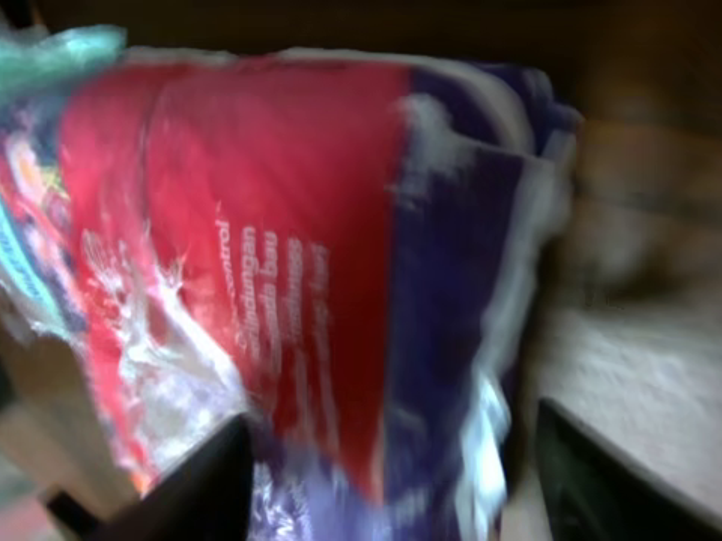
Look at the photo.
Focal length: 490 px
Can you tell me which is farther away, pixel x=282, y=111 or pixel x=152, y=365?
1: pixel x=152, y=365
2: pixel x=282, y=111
1
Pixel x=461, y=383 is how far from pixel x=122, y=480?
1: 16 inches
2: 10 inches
1
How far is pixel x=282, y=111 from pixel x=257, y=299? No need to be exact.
1 inch.
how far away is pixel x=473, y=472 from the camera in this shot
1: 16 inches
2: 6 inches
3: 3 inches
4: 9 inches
3
